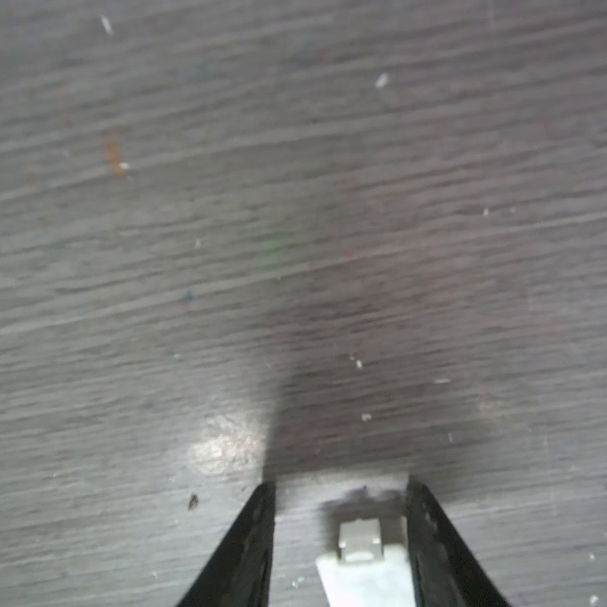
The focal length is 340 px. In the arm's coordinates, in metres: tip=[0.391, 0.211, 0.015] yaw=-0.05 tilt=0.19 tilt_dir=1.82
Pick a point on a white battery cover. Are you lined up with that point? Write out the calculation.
White battery cover: pixel (366, 573)
Spot straight below the gripper: (341, 493)
Gap right in the image ≈ 0.007 m
Gap up in the image ≈ -0.024 m
Image right, in the arm's axes = (cos(yaw), sin(yaw)) = (cos(-0.05), sin(-0.05)) = (0.999, -0.050)
Image up, in the arm's axes = (-sin(yaw), cos(yaw)) = (0.050, 0.999)
Move = gap right × image right + gap up × image up = 0.007 × (0.999, -0.050) + (-0.024) × (0.050, 0.999) = (0.006, -0.024) m
New position = tip + move = (0.391, 0.211) + (0.006, -0.024) = (0.397, 0.187) m
Distance to move = √(0.006² + (-0.024)²) = 0.025 m
Lined up (within 0.02 m)? 0.025 ≥ 0.02, so no
